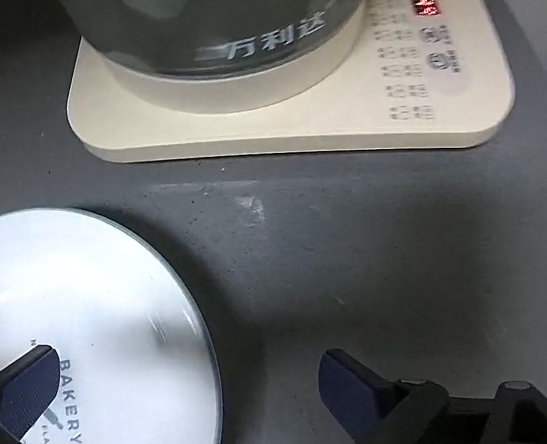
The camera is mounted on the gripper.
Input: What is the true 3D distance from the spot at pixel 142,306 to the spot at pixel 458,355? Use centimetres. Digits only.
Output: 13.5
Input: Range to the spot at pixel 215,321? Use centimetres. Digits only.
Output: 20.2
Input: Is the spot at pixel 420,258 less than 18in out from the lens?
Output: Yes.
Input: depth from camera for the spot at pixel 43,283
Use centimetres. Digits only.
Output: 19.8
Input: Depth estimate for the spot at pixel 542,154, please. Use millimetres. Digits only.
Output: 218
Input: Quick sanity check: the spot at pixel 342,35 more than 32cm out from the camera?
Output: No.
